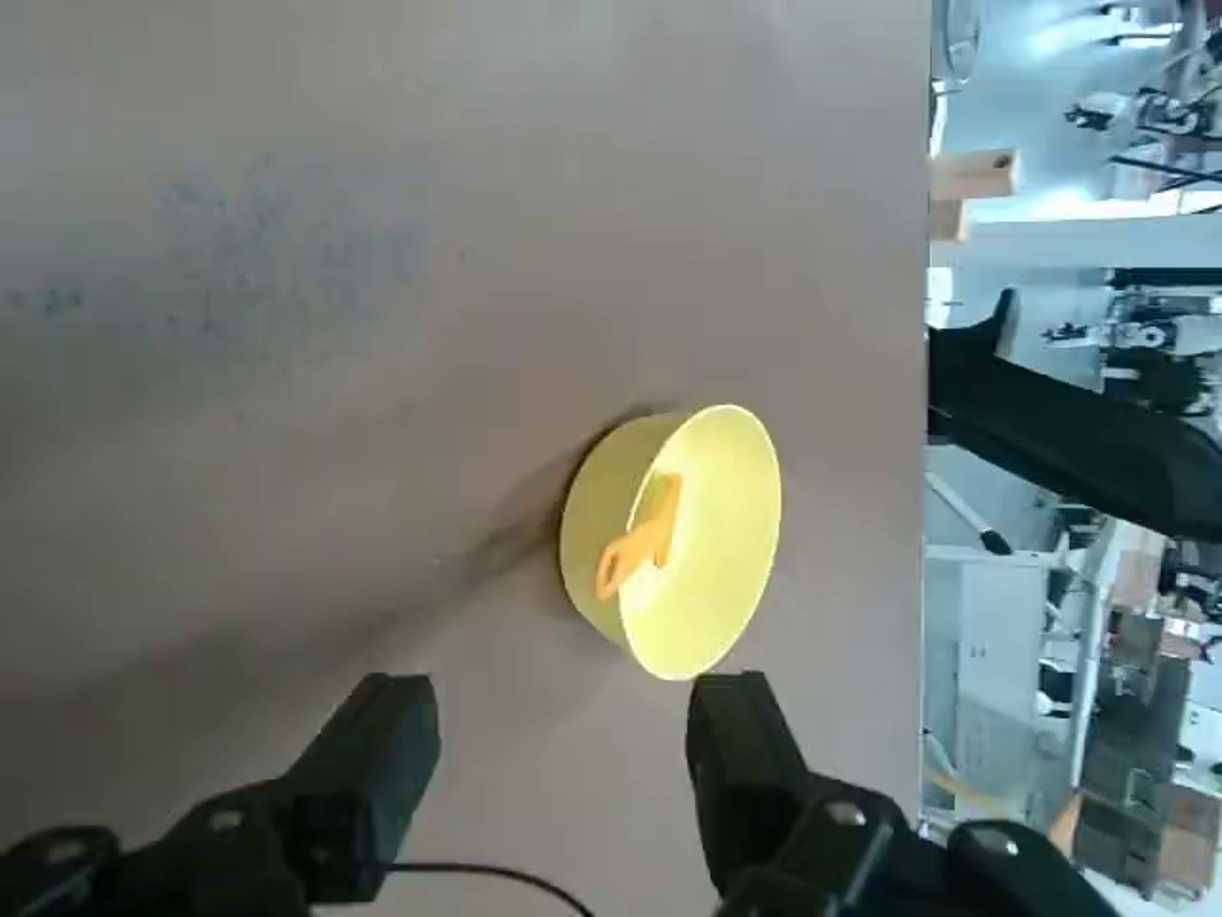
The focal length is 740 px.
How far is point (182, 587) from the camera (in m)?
0.199
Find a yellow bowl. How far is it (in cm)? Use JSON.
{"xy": [676, 616], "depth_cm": 35.1}
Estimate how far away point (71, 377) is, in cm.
17.3
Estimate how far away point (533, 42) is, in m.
0.259
